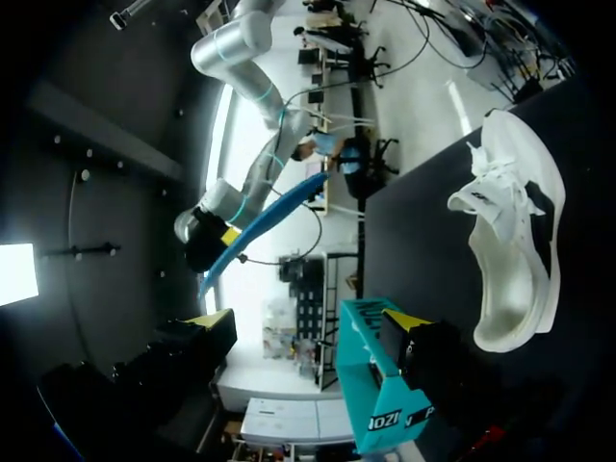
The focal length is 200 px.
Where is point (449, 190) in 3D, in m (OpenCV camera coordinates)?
(0.283, -0.092, 0.328)

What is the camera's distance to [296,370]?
3222 millimetres

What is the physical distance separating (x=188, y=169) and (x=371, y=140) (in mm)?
3006

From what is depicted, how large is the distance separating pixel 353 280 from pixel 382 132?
2.08 metres

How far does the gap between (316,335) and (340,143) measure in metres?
2.61

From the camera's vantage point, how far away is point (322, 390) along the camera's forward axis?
277.9 cm

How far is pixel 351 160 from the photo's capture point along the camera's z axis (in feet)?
6.54

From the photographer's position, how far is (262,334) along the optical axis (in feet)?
10.67

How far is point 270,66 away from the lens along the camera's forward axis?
3.16 metres

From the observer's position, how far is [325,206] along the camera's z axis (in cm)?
272.1

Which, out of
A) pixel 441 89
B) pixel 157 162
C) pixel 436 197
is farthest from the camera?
pixel 157 162

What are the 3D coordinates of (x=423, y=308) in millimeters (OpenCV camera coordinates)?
(274, 173, 409)

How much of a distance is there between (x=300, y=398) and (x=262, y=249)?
268.4 cm

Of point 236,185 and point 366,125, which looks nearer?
point 366,125

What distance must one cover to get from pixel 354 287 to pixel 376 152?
1.82 meters

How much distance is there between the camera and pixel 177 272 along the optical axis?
2943mm

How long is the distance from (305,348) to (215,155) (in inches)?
139.67

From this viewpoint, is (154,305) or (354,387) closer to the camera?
(354,387)

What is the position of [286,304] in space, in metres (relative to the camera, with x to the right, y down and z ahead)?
(-0.329, 1.017, 2.898)

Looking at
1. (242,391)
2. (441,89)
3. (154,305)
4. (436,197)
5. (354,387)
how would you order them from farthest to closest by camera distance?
1. (242,391)
2. (154,305)
3. (441,89)
4. (354,387)
5. (436,197)

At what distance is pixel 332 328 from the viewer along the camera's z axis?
10.574 feet

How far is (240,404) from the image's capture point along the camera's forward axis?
2.62 meters

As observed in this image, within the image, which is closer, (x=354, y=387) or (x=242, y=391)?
(x=354, y=387)
